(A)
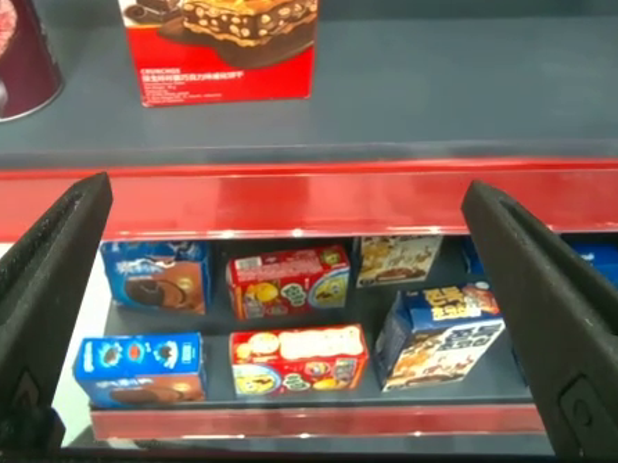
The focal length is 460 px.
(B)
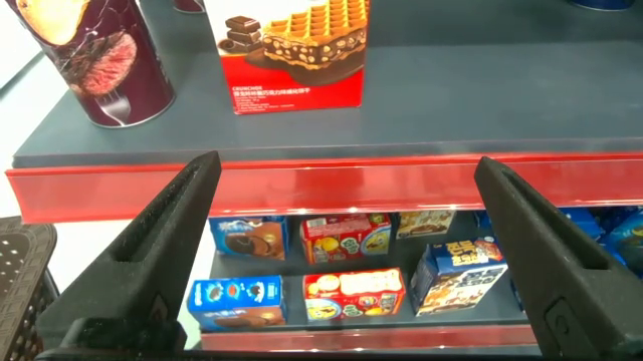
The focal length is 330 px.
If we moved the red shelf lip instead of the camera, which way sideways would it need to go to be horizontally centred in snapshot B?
left
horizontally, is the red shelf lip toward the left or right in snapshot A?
left
